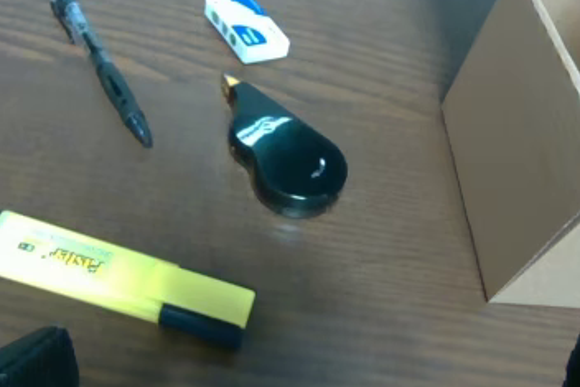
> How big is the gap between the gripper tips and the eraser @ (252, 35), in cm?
Close to 25.0 cm.
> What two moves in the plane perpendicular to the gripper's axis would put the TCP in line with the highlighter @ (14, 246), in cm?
Move the gripper 11.7 cm left and 4.5 cm down.
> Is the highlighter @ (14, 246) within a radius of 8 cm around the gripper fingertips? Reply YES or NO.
NO
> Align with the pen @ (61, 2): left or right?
I'm going with left.
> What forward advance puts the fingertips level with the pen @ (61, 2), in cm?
24.9 cm or so.
